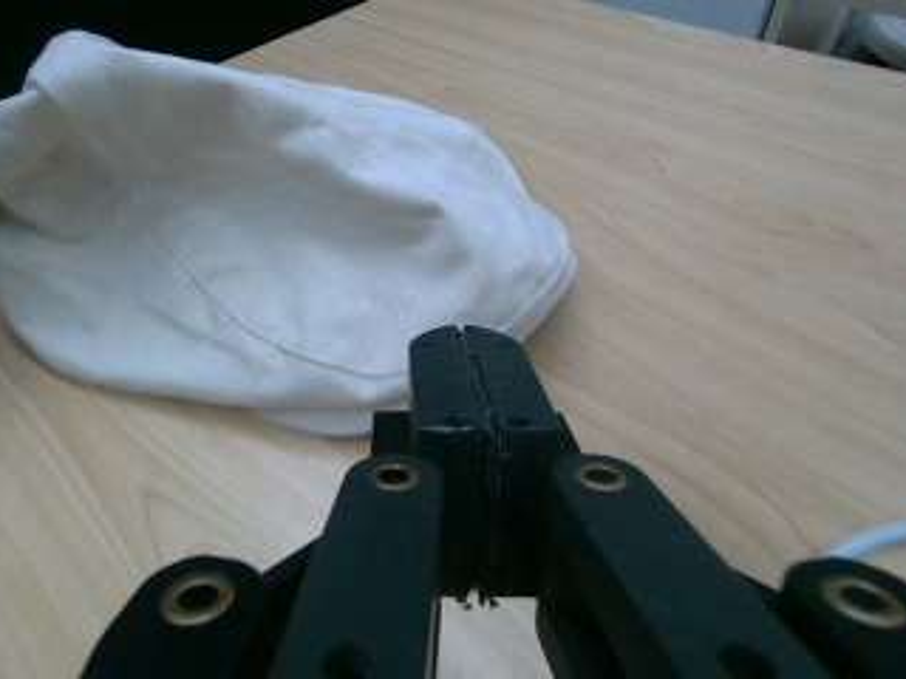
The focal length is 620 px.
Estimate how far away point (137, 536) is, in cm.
19.5
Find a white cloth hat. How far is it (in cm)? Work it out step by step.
Position in the image: (250, 224)
Opposite edges: (218, 399), (286, 81)
Size in pixels = sqrt((286 - 218)^2 + (399 - 81)^2) = 325 px
Physical size: about 11.3 cm
Depth = focal length * physical size / size in pixels = 620 * 11.3 / 325 = 21.6 cm
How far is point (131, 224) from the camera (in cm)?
23.4
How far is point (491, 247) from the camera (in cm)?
20.7
